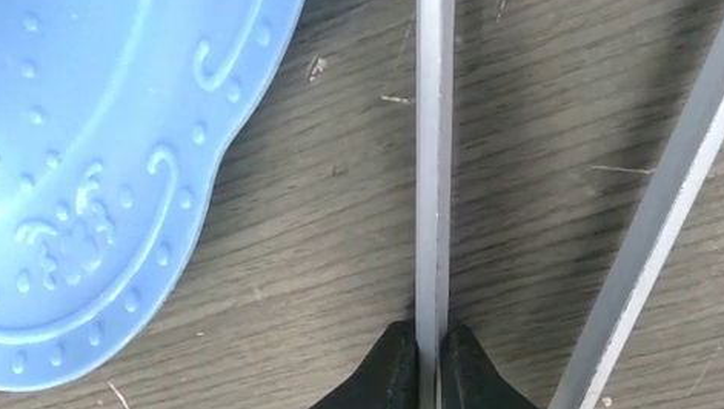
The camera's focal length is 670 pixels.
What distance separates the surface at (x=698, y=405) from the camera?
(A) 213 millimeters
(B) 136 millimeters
(B) 136 millimeters
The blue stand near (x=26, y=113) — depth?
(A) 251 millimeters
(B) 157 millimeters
(B) 157 millimeters
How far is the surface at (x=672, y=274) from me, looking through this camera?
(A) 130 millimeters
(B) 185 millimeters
(A) 130 millimeters
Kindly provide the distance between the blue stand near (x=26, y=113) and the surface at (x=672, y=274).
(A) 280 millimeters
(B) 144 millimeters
(B) 144 millimeters
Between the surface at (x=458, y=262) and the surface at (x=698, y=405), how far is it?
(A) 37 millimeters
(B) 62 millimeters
(B) 62 millimeters
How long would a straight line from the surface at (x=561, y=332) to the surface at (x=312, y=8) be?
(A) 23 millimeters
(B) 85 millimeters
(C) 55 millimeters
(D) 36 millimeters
(B) 85 millimeters
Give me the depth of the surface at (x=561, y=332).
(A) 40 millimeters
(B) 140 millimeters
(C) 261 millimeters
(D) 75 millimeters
(B) 140 millimeters
